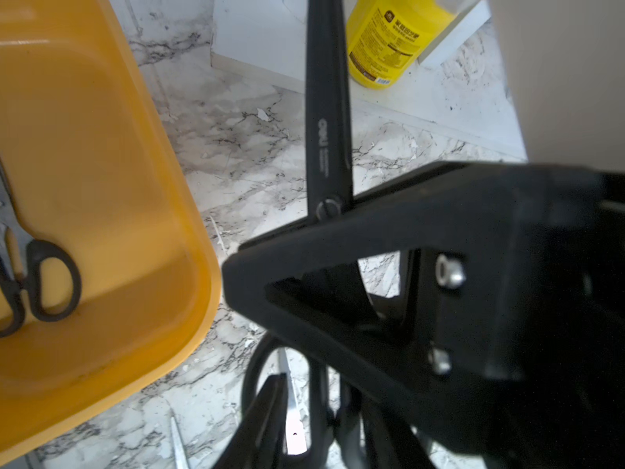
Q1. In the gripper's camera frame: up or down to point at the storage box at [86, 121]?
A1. up

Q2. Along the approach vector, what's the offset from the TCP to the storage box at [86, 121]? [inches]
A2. 6.0

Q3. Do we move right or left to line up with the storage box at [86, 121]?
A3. left

